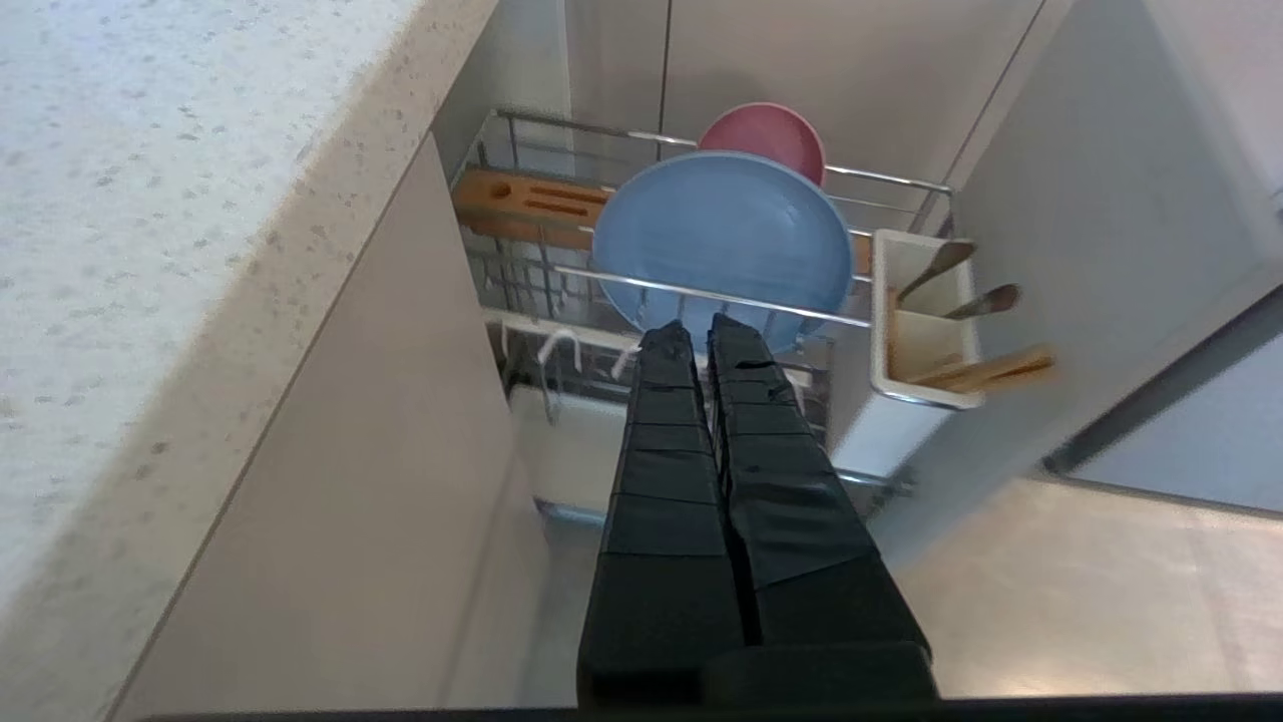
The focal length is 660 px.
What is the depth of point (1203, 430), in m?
0.876
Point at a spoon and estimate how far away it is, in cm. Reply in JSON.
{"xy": [955, 252], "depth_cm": 52.2}
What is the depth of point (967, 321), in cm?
49.7
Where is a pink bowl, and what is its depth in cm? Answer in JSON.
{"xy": [759, 128], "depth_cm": 54.9}
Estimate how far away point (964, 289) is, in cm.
52.3
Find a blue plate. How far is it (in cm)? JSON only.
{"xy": [719, 224], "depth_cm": 48.1}
